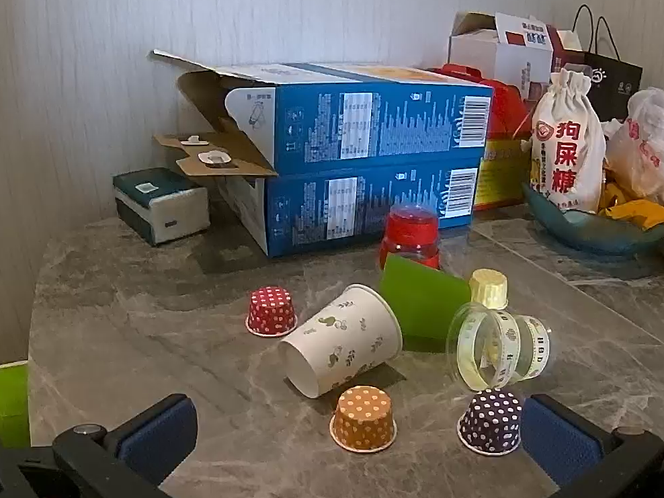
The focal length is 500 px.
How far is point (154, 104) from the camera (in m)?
0.638
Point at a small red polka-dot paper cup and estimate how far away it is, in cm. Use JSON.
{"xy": [272, 310], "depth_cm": 43.2}
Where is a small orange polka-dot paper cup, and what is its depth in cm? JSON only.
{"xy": [363, 419], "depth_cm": 32.0}
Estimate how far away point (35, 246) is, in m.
0.628
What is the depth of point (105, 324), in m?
0.437
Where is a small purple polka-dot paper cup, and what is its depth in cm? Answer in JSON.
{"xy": [490, 423], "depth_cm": 32.0}
